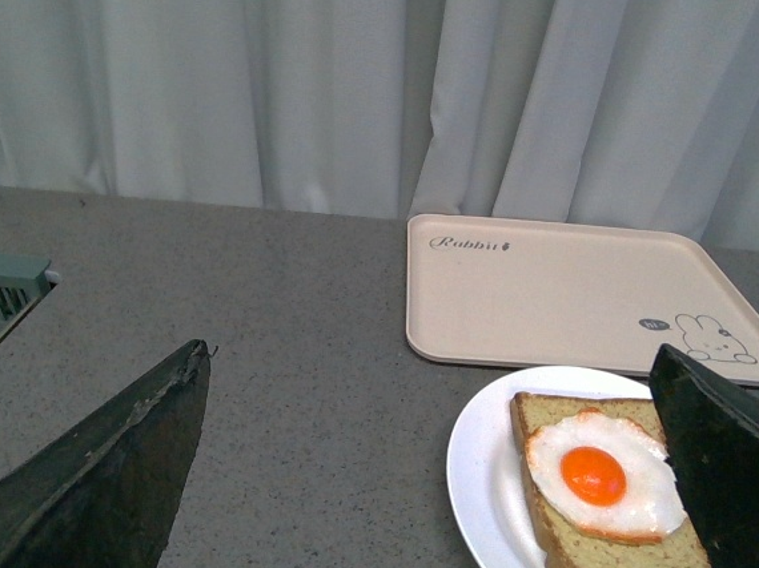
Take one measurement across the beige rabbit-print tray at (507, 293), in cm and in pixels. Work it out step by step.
Actual size: about 38.3 cm
Opposite edges: (407, 285), (754, 311)
Apparent size = sqrt((754 - 407)^2 + (311 - 285)^2) = 348 px
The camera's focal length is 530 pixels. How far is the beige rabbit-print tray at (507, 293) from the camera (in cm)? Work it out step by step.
Depth = focal length * actual size / apparent size = 530 * 38.3 / 348 = 58.3 cm
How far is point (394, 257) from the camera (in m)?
0.63
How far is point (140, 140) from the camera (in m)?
0.68
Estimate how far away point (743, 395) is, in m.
0.08
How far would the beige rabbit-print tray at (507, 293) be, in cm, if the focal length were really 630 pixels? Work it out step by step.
Depth = focal length * actual size / apparent size = 630 * 38.3 / 348 = 69.3 cm
